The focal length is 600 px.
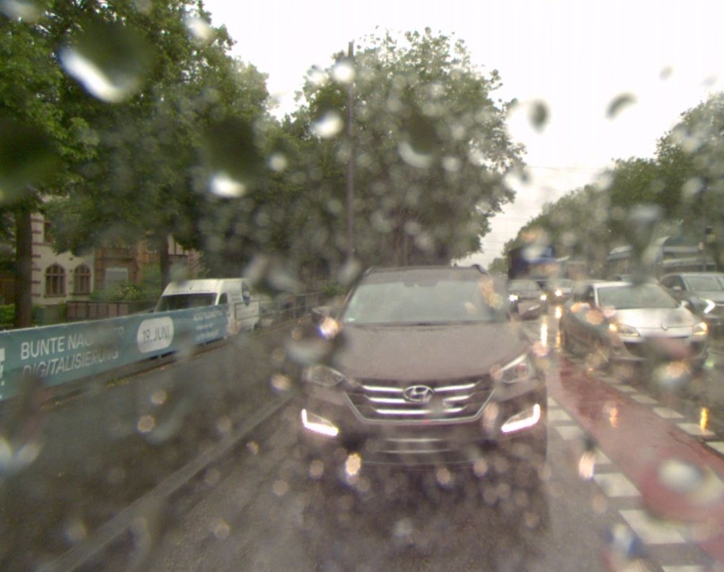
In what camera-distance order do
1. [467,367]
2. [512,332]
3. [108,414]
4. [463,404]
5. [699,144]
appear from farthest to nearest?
1. [699,144]
2. [108,414]
3. [512,332]
4. [467,367]
5. [463,404]

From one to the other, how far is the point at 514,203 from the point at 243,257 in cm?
2175

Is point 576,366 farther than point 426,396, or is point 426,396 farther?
point 576,366

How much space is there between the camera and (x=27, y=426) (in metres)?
6.98

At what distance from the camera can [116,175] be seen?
68.8ft

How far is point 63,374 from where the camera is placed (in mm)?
7952

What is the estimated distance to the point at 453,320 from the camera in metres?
5.93

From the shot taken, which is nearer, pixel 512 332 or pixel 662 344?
pixel 512 332

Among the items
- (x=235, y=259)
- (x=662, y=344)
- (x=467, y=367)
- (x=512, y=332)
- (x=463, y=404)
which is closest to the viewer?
(x=463, y=404)

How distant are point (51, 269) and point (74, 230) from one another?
1629 centimetres

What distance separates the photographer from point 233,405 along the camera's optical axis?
26.1 ft

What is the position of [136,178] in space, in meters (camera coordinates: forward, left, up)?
(21.32, 7.27, 3.60)

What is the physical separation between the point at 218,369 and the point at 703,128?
224 feet

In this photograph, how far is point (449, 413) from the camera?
3905 mm

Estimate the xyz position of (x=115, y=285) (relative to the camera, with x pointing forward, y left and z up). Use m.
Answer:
(49.52, 18.42, 0.11)

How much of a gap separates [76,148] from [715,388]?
1310 centimetres

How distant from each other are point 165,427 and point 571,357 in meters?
8.20

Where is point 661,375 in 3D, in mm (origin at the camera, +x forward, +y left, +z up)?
(8979, -4810, -1423)

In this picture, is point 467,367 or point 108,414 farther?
point 108,414

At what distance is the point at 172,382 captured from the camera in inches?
429

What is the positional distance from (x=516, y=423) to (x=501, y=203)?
48579mm

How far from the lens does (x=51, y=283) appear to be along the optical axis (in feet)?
147

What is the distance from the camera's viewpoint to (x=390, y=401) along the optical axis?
3847 millimetres
